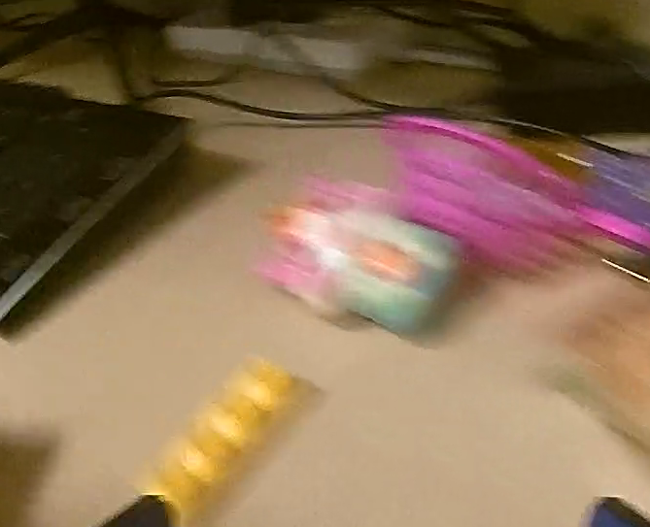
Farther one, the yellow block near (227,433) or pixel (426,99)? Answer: pixel (426,99)
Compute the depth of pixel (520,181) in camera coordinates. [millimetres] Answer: about 260 mm
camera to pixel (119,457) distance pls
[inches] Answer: about 9.3 in
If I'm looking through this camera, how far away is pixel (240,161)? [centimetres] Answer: about 39.6 cm
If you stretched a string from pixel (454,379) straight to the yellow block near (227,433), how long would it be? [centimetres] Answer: about 7.9 cm
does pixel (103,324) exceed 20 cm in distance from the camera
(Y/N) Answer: Y
